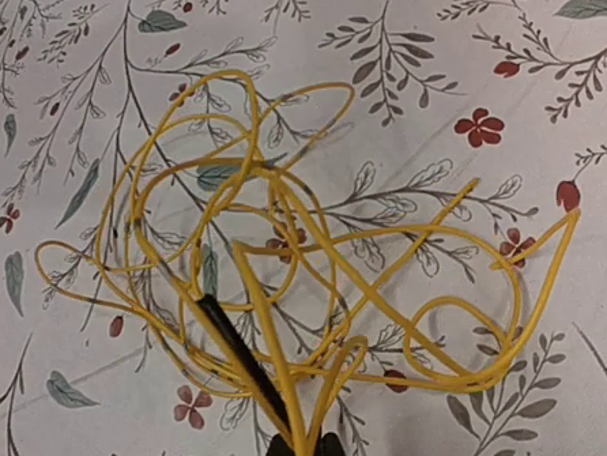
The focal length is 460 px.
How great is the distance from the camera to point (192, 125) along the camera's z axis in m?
0.184

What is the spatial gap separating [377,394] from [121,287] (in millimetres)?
98

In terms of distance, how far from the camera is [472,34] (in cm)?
17.1

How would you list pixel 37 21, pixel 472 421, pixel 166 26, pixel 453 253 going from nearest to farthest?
pixel 472 421 < pixel 453 253 < pixel 166 26 < pixel 37 21

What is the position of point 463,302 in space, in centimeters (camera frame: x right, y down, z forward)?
(4.8, 2.3, 13.3)

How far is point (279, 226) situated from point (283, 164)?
2.5 cm

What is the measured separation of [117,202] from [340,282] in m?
0.097

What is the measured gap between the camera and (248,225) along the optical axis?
16.0cm

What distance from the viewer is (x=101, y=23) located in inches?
9.23

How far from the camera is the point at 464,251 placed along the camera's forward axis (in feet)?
0.456

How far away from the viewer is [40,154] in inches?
7.98

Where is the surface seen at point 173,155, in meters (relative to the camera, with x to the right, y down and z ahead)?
(-0.052, -0.029, 0.180)

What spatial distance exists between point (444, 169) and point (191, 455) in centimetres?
12.5

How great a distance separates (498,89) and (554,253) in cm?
6.6

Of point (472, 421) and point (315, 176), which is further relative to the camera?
point (315, 176)

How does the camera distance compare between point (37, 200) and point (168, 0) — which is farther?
point (168, 0)

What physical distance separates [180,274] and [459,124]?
112 millimetres

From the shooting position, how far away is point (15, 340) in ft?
0.540

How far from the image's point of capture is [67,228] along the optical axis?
0.180 metres

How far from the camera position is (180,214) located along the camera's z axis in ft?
0.552

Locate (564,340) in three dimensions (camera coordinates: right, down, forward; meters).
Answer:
(0.077, 0.034, 0.121)

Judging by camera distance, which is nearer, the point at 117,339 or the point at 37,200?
the point at 117,339

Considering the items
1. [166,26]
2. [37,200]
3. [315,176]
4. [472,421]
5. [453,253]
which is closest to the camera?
[472,421]
